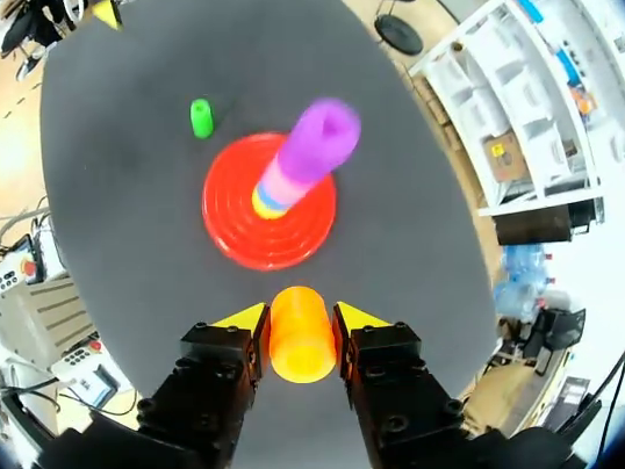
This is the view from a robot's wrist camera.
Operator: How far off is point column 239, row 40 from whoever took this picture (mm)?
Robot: 303
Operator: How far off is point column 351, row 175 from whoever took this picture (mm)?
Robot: 350
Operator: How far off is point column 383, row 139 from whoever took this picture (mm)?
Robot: 371
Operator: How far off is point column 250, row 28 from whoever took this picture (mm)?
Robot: 309
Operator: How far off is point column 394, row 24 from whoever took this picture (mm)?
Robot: 924
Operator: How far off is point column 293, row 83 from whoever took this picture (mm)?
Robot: 329
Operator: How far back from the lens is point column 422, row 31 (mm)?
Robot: 1426
